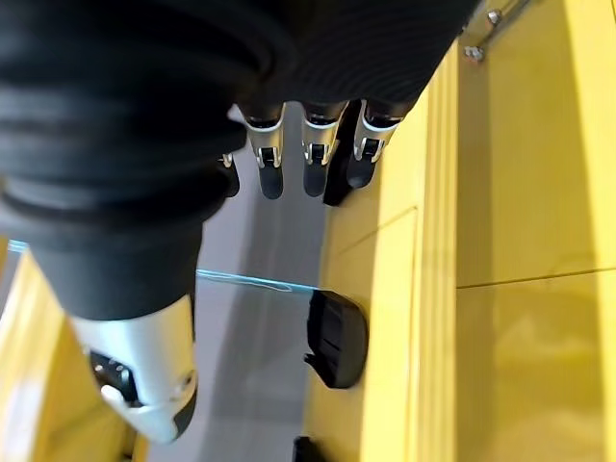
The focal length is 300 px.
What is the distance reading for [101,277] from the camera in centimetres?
6.1

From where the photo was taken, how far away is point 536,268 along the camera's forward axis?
1.537 ft

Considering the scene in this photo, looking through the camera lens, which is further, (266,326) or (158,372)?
(266,326)

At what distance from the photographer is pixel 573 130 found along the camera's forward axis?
1.412 feet

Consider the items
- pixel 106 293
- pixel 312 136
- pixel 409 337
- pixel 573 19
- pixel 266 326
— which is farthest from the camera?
pixel 266 326

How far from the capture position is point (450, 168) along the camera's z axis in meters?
0.297

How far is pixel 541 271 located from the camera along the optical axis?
0.461 m

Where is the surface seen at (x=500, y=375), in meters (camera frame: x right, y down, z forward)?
(0.353, 0.223, 0.521)

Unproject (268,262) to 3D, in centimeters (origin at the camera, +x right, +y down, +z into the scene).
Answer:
(-8.1, 5.3, 96.5)

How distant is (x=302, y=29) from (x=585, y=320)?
52.2cm

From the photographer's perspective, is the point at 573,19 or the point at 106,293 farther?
the point at 573,19

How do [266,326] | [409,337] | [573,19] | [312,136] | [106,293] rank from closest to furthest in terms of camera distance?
1. [106,293]
2. [312,136]
3. [409,337]
4. [573,19]
5. [266,326]

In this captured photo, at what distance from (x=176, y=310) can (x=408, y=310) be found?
24.7 centimetres

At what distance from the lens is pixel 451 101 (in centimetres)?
30.9

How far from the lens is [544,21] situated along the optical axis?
0.485 meters

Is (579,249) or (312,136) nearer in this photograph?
(312,136)

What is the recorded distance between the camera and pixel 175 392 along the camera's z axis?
84mm

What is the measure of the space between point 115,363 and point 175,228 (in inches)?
1.54

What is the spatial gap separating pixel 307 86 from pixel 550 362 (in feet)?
1.820

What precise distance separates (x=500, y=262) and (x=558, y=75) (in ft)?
0.989

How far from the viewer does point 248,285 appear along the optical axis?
37.09 inches

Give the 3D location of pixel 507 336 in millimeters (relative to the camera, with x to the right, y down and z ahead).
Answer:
(360, 152, 512)

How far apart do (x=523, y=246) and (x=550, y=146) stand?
6.20 inches
